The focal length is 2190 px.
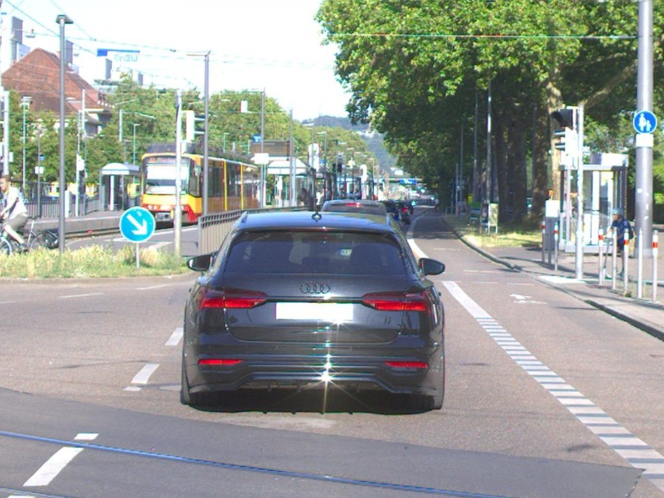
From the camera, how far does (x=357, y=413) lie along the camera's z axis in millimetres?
15566

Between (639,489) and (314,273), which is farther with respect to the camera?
(314,273)

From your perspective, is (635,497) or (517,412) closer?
(635,497)

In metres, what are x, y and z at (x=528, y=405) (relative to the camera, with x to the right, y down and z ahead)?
(1.51, 1.19, 16.80)

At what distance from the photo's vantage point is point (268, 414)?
50.9 ft

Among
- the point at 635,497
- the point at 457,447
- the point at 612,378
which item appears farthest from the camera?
the point at 612,378

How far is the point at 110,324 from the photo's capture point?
2640 centimetres

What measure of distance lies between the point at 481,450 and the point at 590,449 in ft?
2.23

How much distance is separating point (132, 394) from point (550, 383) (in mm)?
3941

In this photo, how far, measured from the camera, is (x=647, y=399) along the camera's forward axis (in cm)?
1748

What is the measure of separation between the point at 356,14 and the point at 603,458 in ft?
217

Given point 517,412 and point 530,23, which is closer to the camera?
point 517,412

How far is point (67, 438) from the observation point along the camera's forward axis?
535 inches

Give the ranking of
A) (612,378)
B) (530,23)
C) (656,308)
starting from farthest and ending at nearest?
(530,23)
(656,308)
(612,378)

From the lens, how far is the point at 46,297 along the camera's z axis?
3199 centimetres

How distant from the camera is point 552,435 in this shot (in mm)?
14310

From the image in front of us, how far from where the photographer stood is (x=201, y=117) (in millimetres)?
44042

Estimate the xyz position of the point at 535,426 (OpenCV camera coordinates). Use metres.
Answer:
(1.40, 1.21, 15.02)

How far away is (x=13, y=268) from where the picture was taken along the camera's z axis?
1442 inches

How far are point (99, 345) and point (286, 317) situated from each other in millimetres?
8896

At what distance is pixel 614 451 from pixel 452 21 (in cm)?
5877

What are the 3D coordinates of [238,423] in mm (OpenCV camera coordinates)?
(-626, 1169, 14827)

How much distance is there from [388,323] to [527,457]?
75.2 inches
